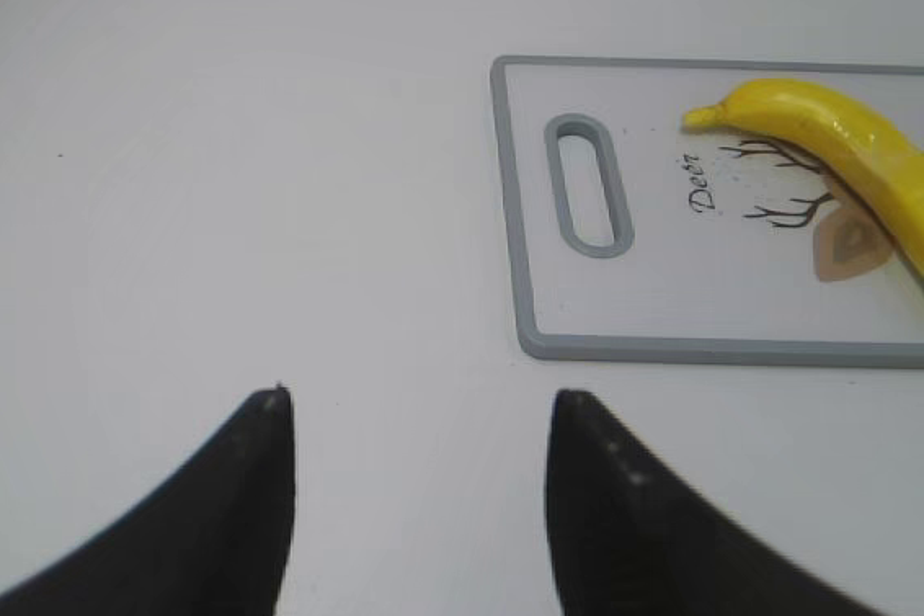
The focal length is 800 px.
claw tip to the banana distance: 0.423 m
